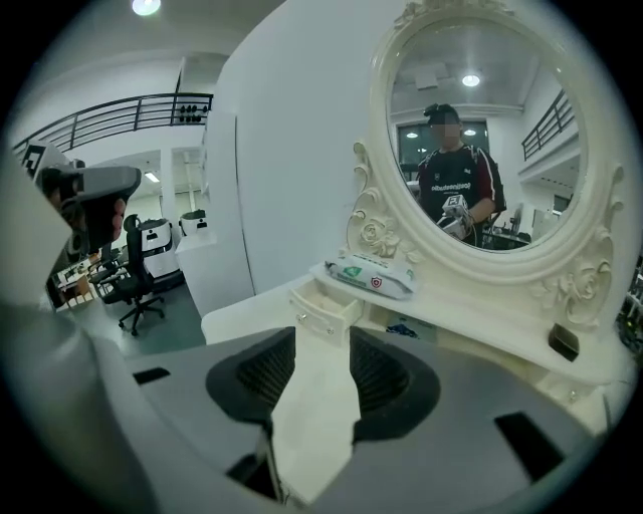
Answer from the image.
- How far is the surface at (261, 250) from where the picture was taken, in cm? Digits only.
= 107.4
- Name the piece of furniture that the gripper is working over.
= White vanity table with drawers
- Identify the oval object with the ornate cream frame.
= It is a mirror with a carved decorative frame.
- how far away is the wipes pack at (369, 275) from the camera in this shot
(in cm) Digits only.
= 26.9
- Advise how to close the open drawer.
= Push its front gently straight in
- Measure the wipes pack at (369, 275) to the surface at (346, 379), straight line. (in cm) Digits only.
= 18.5
